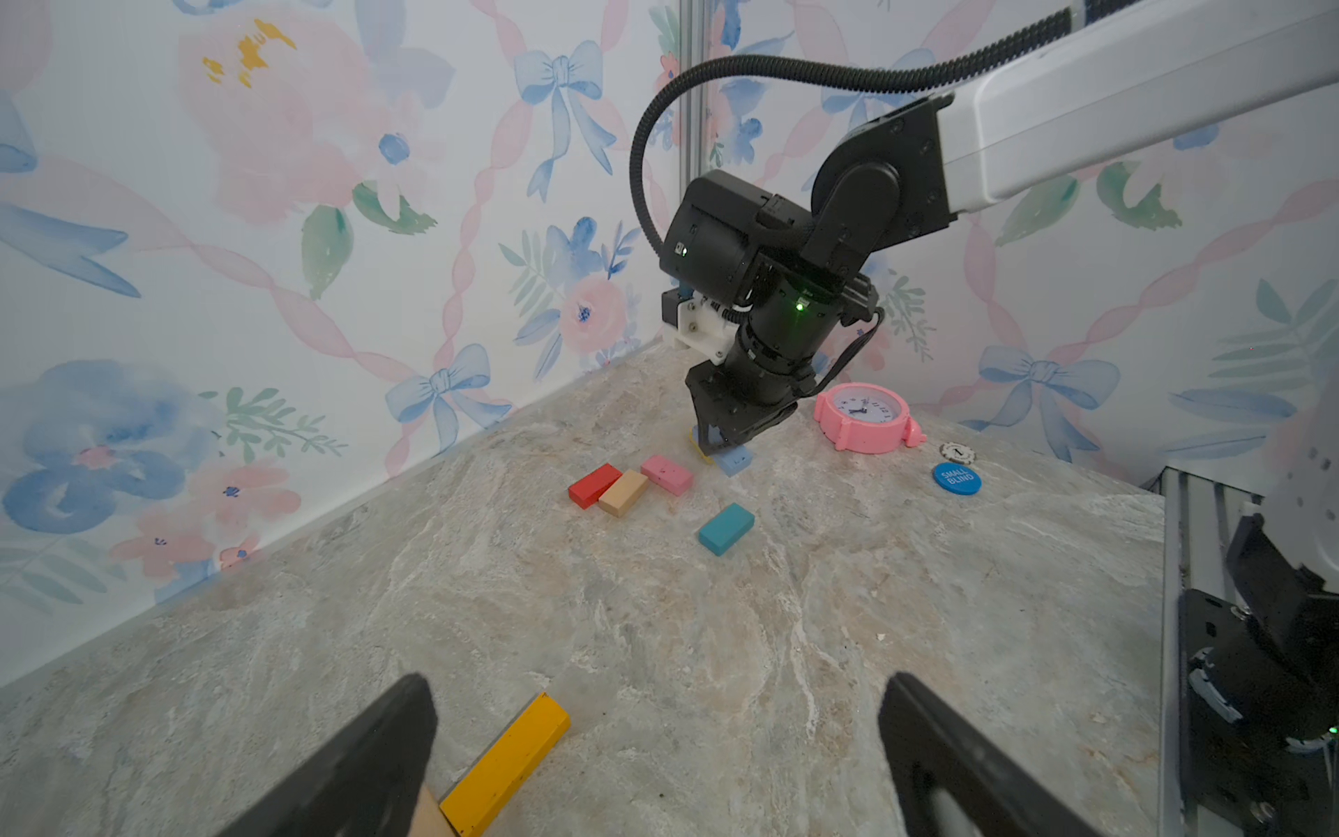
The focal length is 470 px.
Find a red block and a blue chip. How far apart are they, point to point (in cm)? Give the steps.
Red block: pixel (583, 492), depth ≈ 53.9 cm
Blue chip: pixel (955, 478), depth ≈ 55.8 cm
Offset in the image plane ≈ 44.1 cm
Depth offset = 55.8 - 53.9 = 1.9 cm
Distance = √(offset in the image plane² + depth offset²) = √(44.1² + 1.9²) = 44.1 cm
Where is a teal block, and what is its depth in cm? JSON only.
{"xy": [727, 527], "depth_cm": 49.3}
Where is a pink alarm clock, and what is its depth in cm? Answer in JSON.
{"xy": [862, 413], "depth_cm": 62.6}
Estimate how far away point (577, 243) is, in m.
0.72
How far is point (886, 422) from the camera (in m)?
0.59
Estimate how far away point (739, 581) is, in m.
0.46
